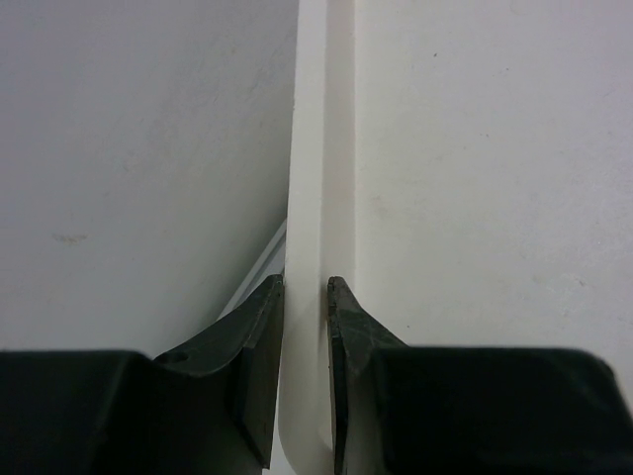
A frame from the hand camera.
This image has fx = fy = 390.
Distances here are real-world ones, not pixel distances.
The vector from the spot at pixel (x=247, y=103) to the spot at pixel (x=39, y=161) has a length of 0.192 m.
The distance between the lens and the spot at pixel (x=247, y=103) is 0.391 m.
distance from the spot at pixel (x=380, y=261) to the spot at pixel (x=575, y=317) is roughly 0.075 m
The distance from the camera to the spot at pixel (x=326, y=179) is 0.156 m.
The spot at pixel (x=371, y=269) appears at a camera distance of 0.168 m.
